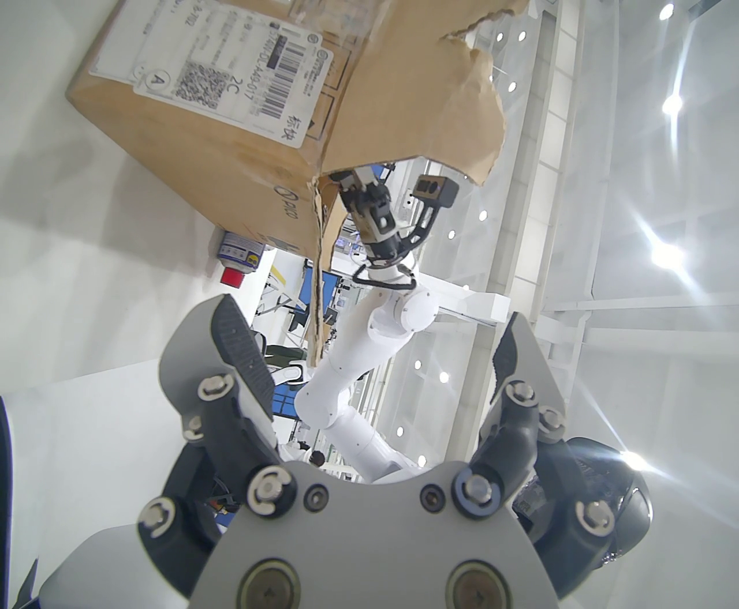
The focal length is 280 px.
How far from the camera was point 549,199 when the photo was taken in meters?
5.097

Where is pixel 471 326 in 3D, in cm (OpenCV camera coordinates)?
(193.8, 45.7, 566.9)

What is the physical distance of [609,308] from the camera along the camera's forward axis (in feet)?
13.089

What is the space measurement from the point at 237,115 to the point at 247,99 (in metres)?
0.013

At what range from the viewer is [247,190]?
0.735 ft

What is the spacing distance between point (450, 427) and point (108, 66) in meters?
6.199

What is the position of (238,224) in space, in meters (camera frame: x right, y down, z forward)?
(-0.179, -0.104, 0.353)

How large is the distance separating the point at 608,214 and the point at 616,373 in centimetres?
245.9

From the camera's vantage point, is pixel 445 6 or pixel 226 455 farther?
pixel 445 6

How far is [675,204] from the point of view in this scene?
3263mm

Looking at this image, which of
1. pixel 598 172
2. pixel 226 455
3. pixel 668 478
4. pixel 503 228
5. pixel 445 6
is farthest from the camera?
pixel 503 228

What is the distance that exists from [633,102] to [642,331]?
139.54 inches

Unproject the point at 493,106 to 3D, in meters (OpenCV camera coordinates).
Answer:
(0.058, -0.099, 0.133)

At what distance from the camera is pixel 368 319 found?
1.487 feet

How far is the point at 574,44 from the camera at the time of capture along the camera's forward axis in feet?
16.186

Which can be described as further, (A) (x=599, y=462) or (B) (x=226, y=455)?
(A) (x=599, y=462)

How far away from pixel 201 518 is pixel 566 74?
300.20 inches

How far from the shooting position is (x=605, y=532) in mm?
60

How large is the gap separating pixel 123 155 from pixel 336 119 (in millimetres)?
182

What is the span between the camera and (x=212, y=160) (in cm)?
18.8

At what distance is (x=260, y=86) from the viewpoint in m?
0.170

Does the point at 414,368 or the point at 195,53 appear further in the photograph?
the point at 414,368

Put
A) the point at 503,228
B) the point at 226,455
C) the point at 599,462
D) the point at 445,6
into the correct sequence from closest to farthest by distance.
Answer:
the point at 226,455 < the point at 445,6 < the point at 599,462 < the point at 503,228
